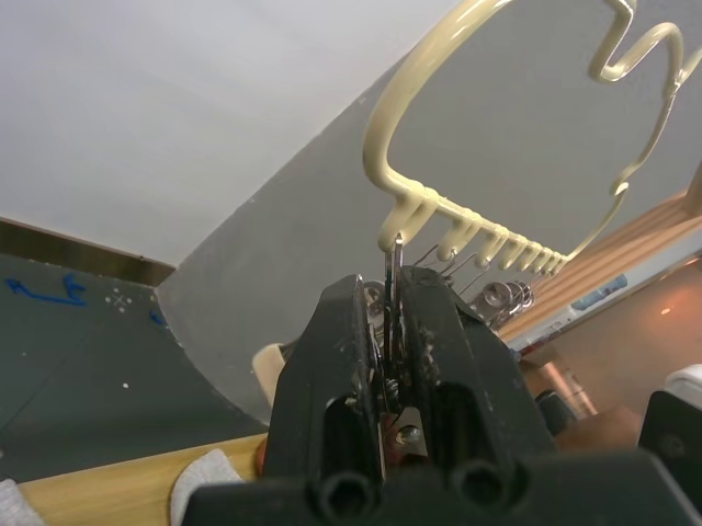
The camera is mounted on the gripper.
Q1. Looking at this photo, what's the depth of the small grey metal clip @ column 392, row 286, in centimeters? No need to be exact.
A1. 9 cm

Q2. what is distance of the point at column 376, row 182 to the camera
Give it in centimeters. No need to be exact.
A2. 9 cm

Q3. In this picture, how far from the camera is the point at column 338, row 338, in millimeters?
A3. 74 mm

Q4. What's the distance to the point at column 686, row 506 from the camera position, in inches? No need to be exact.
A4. 2 in

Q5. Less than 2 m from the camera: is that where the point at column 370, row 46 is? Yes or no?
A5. yes

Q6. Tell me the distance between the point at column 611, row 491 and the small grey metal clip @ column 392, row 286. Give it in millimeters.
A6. 50 mm

